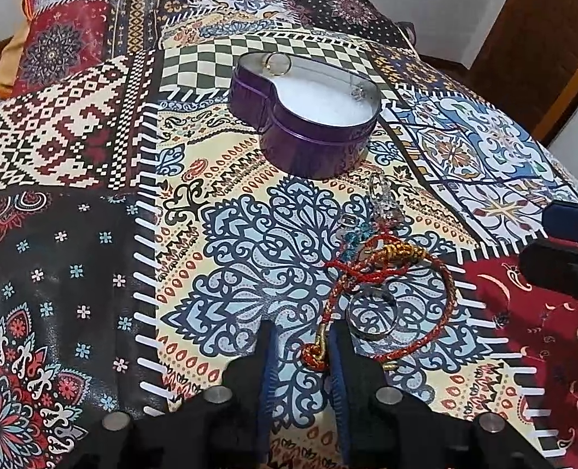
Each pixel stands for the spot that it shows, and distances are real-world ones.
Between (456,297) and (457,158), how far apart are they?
0.15 metres

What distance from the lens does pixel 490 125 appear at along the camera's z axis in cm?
28.9

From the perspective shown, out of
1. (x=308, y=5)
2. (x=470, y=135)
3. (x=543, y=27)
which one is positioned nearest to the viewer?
(x=470, y=135)

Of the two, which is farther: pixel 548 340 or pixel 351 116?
pixel 351 116

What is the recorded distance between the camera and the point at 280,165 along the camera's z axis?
18.1cm

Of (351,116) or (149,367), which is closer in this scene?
(149,367)

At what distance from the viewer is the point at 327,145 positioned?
0.17 metres

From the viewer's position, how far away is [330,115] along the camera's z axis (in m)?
0.19

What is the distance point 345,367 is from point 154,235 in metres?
0.11

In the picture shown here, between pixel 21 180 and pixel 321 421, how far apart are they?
7.63 inches

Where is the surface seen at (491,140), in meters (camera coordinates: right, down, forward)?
(0.196, -0.094, 0.276)

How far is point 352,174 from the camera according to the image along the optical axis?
19.6 centimetres

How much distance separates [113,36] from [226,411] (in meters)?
0.55

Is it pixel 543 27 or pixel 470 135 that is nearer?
pixel 470 135

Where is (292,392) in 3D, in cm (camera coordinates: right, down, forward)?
(0.1, 5.2, 10.2)

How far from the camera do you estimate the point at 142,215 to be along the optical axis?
15.7cm

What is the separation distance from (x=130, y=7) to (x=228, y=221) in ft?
1.71

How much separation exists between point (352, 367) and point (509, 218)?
168mm

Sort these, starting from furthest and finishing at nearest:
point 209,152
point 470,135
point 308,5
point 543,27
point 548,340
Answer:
1. point 543,27
2. point 308,5
3. point 470,135
4. point 209,152
5. point 548,340

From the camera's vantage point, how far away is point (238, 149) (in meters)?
0.18

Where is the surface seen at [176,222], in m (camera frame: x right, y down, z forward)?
(-0.055, -0.006, 0.159)

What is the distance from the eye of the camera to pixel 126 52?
0.41m

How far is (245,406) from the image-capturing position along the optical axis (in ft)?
0.24
